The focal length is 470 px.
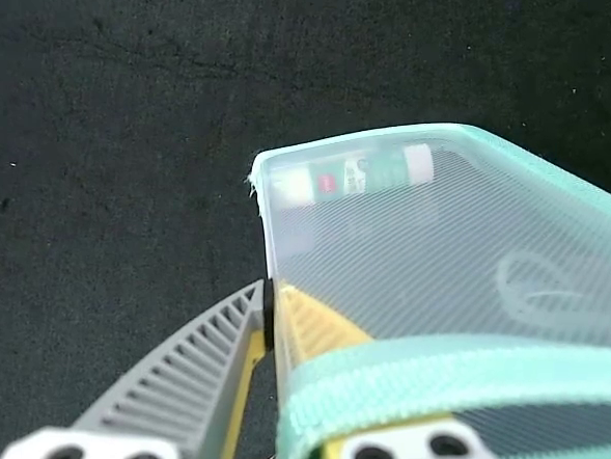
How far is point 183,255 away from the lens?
0.268m

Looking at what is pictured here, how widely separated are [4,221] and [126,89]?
4.10 inches

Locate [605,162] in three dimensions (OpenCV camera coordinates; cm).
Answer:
(16.3, -3.6, 26.0)

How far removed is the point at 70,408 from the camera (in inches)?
10.89

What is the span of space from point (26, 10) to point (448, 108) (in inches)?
9.51

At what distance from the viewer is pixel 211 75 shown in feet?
0.854

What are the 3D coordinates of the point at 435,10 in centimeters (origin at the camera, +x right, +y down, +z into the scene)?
(7.0, -11.8, 25.5)

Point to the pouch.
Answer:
[440,259]

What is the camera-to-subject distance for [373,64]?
25.8 centimetres

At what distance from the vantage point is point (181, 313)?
27.1 cm

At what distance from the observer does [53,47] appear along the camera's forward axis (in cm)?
26.1

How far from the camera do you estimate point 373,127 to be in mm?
262

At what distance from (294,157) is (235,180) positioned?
36 mm

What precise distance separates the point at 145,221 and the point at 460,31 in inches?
7.97

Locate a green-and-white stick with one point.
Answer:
(358,171)

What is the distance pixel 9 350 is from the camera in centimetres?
27.6
